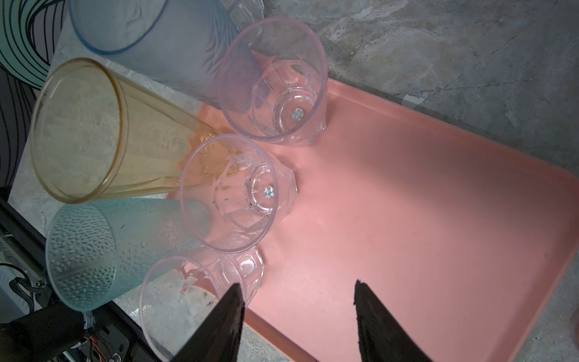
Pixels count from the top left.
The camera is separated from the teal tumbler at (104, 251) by 0.149m.
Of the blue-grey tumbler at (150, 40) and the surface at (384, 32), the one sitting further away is the surface at (384, 32).
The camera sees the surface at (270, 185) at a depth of 0.238m.
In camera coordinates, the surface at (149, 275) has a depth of 0.173m.
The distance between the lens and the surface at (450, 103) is 0.200m.
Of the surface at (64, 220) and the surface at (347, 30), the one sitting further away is the surface at (347, 30).
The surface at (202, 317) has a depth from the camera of 0.211m.
